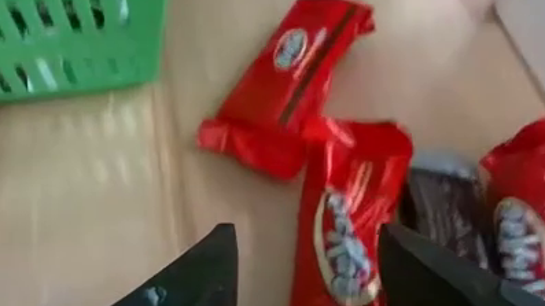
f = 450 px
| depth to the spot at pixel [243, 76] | 162 millimetres |
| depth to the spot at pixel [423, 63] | 189 millimetres |
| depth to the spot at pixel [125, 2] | 129 millimetres |
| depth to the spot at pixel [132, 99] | 162 millimetres |
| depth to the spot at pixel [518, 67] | 193 millimetres |
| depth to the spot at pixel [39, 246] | 127 millimetres |
